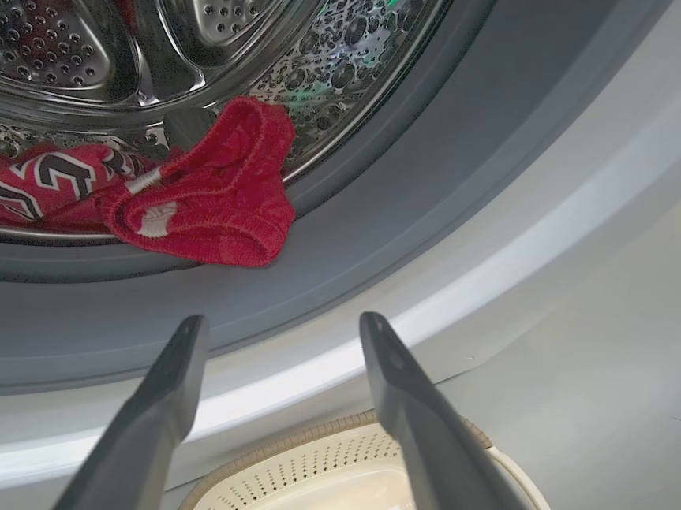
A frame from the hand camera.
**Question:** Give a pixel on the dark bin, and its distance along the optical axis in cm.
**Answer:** can't see any dark bin

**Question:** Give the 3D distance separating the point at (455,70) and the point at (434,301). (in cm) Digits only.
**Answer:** 13.0

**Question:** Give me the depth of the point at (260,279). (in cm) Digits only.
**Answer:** 19.0

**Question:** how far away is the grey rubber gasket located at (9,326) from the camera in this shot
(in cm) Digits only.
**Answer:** 14.7

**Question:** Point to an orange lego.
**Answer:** not in frame

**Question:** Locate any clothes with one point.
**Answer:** (230,206)

